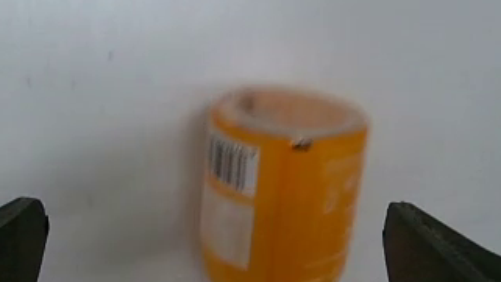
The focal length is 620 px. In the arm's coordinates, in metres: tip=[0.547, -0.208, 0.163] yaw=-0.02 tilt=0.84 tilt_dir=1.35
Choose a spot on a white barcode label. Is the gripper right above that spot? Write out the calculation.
White barcode label: pixel (233, 169)
Going straight down, the gripper lands at: (158, 162)
Error right in the picture ≈ 0.023 m
Error up in the picture ≈ 0.002 m
Picture right, in the arm's axes = (cos(yaw), sin(yaw)) = (cos(-0.02), sin(-0.02)) = (1.000, -0.020)
Picture up, in the arm's axes = (-sin(yaw), cos(yaw)) = (0.020, 1.000)
Move = error right × picture right + error up × picture up = 0.023 × (1.000, -0.020) + 0.002 × (0.020, 1.000) = (0.023, 0.002) m
Target = tip + move = (0.547, -0.208) + (0.023, 0.002) = (0.570, -0.206) m
Length of the move = √(0.023² + 0.002²) = 0.023 m
Lined up (within 0.02 m)? 0.023 ≥ 0.02, so no
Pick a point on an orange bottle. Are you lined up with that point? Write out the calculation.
Orange bottle: pixel (281, 211)
Going straight down, the gripper lands at: (158, 162)
Error right in the picture ≈ 0.039 m
Error up in the picture ≈ -0.012 m
Picture right, in the arm's axes = (cos(yaw), sin(yaw)) = (cos(-0.02), sin(-0.02)) = (1.000, -0.020)
Picture up, in the arm's axes = (-sin(yaw), cos(yaw)) = (0.020, 1.000)
Move = error right × picture right + error up × picture up = 0.039 × (1.000, -0.020) + (-0.012) × (0.020, 1.000) = (0.039, -0.013) m
Target = tip + move = (0.547, -0.208) + (0.039, -0.013) = (0.586, -0.221) m
Length of the move = √(0.039² + (-0.013)²) = 0.041 m
Lined up (within 0.02 m)? 0.041 ≥ 0.02, so no
